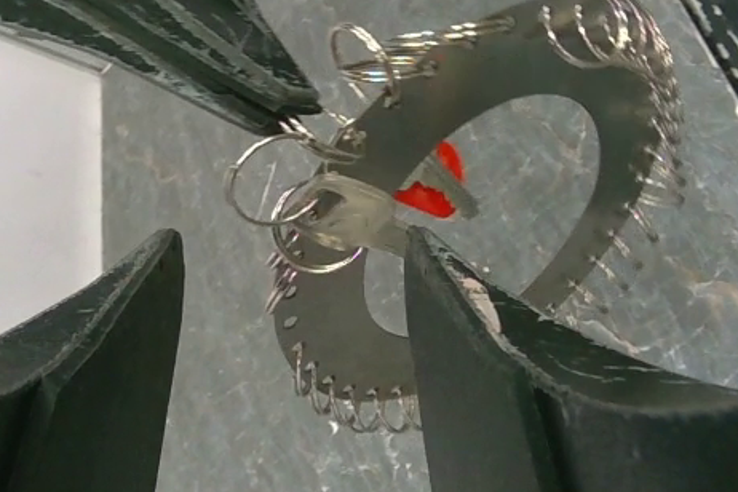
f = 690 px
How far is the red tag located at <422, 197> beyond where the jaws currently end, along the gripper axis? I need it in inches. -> Along the gripper's pointing direction, the red tag located at <422, 197> lies ahead of the fingertips by 0.8 in.
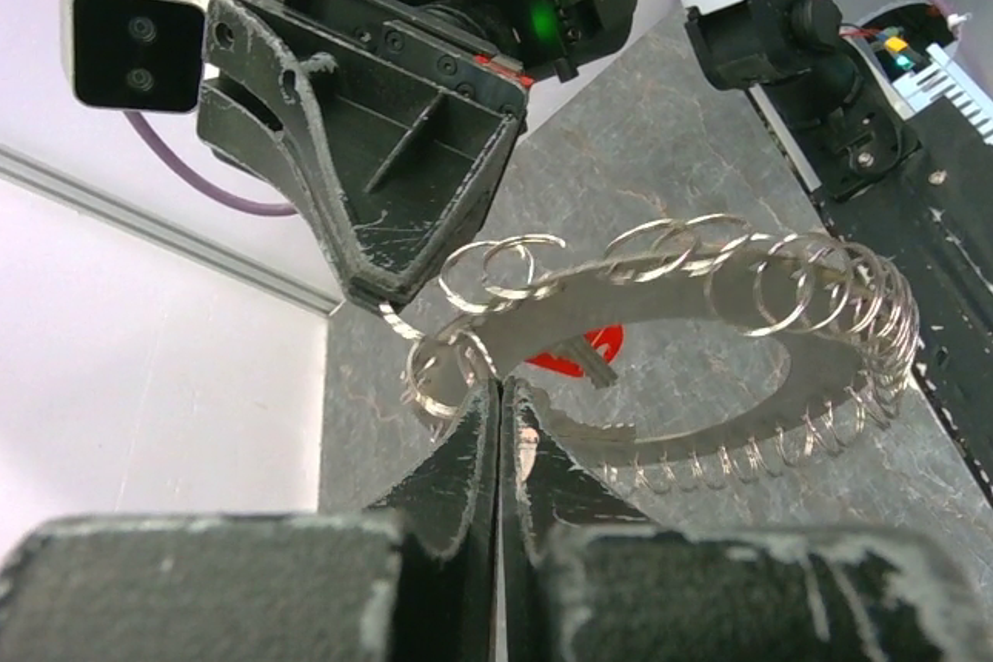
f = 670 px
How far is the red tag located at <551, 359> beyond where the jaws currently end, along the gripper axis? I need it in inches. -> Along the gripper's pointing direction, the red tag located at <551, 359> lies ahead of the fingertips by 0.8 in.
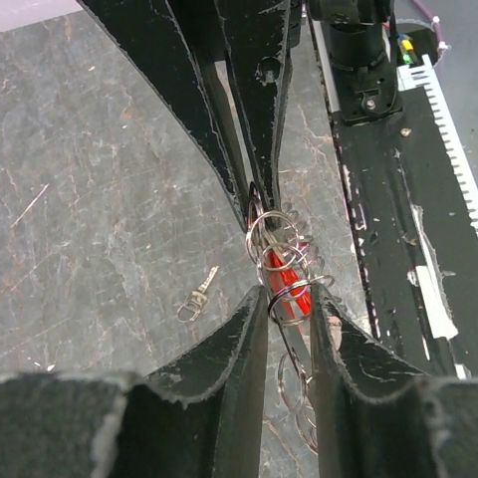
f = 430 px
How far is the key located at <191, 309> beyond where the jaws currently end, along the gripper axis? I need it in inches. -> Along the gripper's pointing direction, the key located at <191, 309> lies ahead of the fingertips by 5.7 in.
